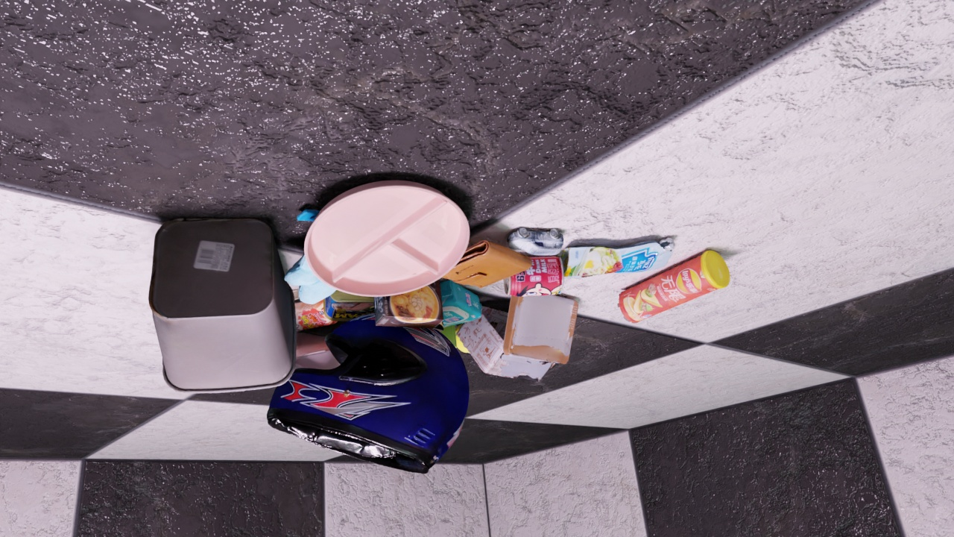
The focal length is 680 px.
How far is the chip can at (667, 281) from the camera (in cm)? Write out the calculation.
Edge pixels: (619, 307), (726, 264)
Real span parallel to the image plane ≈ 21.7 cm
Span in the image = √((726 − 619)² + (307 − 264)²) = 115 px
Depth = focal length × real span ÷ span in the image = 680 × 21.7 ÷ 115 = 128.3 cm
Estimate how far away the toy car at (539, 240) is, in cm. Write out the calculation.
Edge pixels: (507, 240), (564, 242)
Real span parallel to the image plane ≈ 8.9 cm
Span in the image = √((564 − 507)² + (242 − 240)²) = 57 px
Depth = focal length × real span ÷ span in the image = 680 × 8.9 ÷ 57 = 106.2 cm
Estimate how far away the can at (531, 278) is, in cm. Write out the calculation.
Edge pixels: (504, 280), (563, 277)
Real span parallel to the image plane ≈ 10.0 cm
Span in the image = √((563 − 504)² + (280 − 277)²) = 59 px
Depth = focal length × real span ÷ span in the image = 680 × 10.0 ÷ 59 = 115.3 cm
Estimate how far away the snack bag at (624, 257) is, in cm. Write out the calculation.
Edge pixels: (563, 263), (672, 251)
Real span parallel to the image plane ≈ 18.7 cm
Span in the image = √((672 − 563)² + (263 − 251)²) = 110 px
Depth = focal length × real span ÷ span in the image = 680 × 18.7 ÷ 110 = 115.6 cm
